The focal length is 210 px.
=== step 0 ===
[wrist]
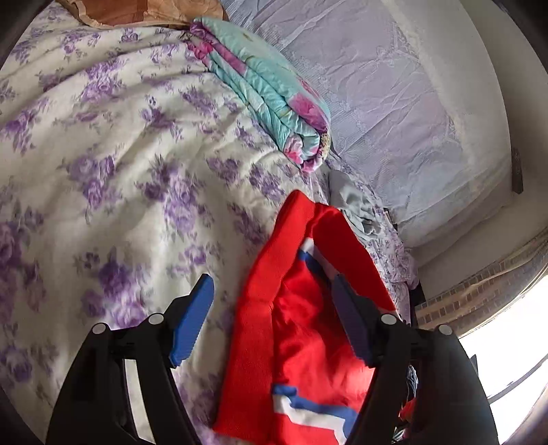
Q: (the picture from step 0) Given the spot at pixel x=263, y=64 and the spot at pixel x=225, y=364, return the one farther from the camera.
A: the spot at pixel x=263, y=64
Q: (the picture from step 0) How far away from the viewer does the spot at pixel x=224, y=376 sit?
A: 117 mm
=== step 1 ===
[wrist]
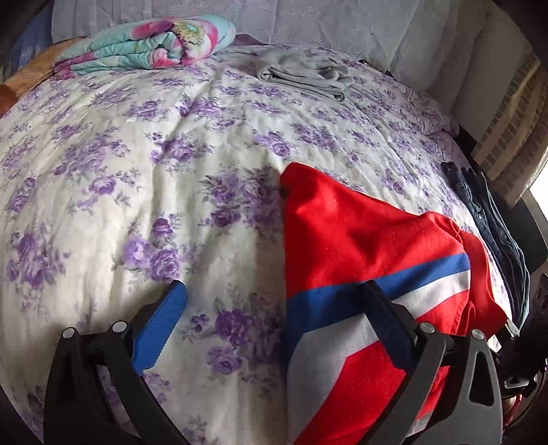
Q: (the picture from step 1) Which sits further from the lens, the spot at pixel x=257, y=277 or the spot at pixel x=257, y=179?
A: the spot at pixel x=257, y=179
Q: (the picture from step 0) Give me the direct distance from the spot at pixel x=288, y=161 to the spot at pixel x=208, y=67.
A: 266 mm
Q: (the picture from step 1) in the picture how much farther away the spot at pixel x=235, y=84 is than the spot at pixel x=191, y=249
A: 191 mm
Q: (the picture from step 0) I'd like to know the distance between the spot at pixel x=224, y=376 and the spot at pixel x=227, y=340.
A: 28 mm
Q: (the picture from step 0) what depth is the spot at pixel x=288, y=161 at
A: 419 mm
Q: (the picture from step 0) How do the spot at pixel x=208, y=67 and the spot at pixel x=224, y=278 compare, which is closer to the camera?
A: the spot at pixel x=224, y=278
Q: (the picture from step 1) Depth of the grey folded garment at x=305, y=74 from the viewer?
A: 388 mm
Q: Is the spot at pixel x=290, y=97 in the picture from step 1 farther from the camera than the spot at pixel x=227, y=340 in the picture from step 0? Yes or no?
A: yes
